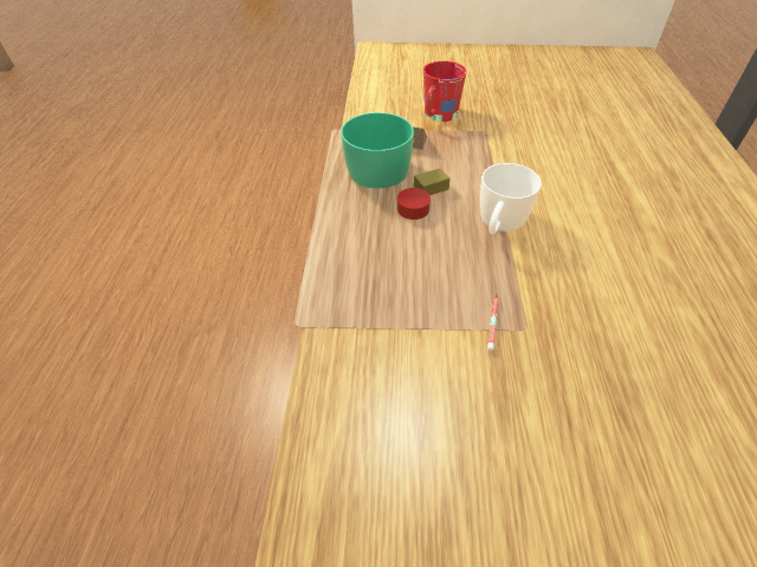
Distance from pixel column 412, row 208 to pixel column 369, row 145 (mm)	212
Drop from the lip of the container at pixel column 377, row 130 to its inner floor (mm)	77
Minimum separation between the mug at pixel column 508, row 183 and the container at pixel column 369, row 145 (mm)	144
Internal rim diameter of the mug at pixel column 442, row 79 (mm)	83
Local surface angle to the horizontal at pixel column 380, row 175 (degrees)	83
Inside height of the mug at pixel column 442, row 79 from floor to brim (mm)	91
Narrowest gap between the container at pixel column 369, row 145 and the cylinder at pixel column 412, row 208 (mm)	41
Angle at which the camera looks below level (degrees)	48
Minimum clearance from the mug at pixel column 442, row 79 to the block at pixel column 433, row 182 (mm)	180
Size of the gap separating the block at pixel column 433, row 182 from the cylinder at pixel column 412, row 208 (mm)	7
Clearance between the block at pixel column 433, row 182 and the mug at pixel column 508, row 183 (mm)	71
